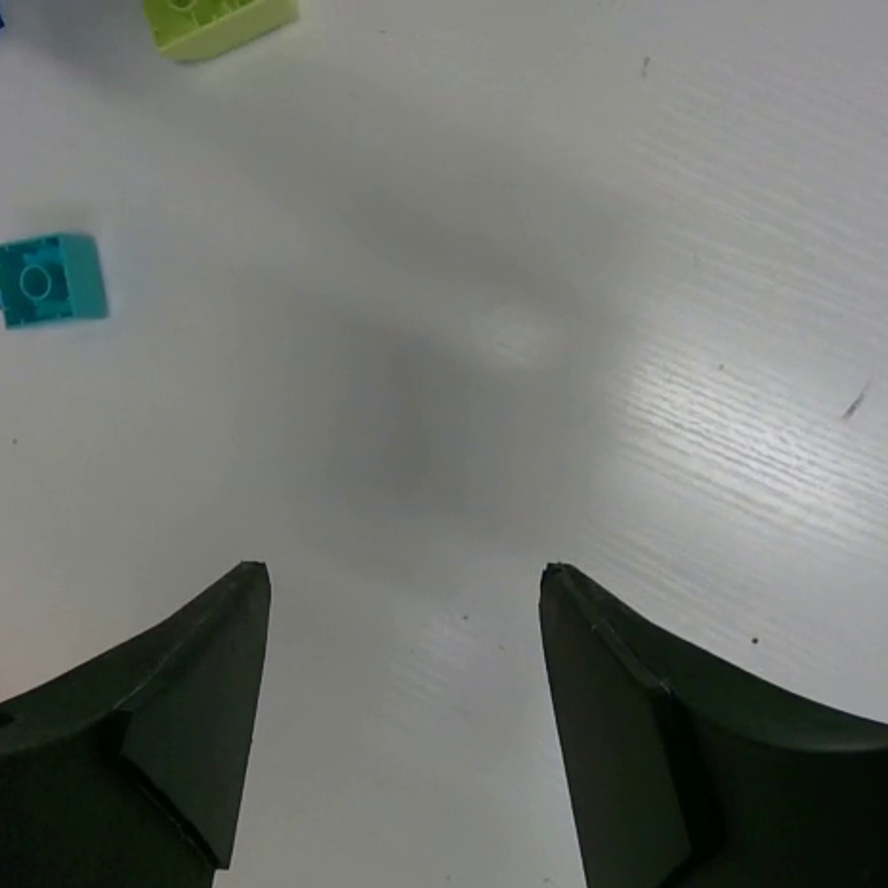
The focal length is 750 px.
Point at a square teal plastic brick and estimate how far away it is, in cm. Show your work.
Location: (48, 275)
Opposite edges: (41, 237), (55, 321)
Apparent size = sqrt((55 - 41)**2 + (321 - 237)**2) = 85 px
Physical size ~ 3.2 cm
Depth = focal length * physical size / apparent size = 750 * 3.2 / 85 = 28.2 cm
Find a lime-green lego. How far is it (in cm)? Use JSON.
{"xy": [193, 29], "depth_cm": 25.3}
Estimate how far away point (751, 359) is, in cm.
25.9
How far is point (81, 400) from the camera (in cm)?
30.9
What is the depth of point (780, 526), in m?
0.27
